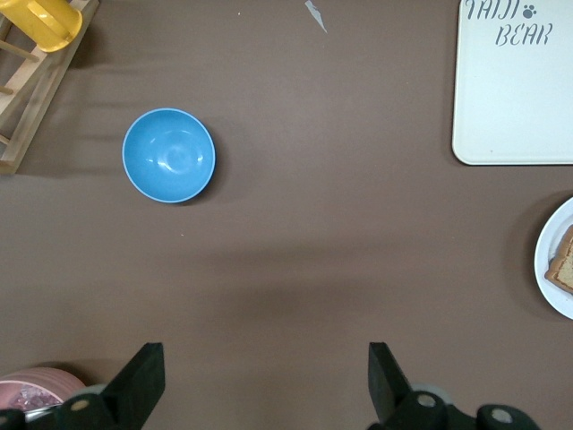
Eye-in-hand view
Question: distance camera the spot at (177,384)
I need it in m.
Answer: 0.590 m.

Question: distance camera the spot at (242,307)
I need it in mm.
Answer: 572 mm.

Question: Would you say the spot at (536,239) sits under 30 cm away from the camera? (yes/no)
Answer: No.

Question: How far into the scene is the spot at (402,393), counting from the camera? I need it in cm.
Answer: 11.2 cm.

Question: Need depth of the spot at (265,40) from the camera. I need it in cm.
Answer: 51.9 cm.

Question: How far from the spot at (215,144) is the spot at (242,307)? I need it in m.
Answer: 0.266 m.

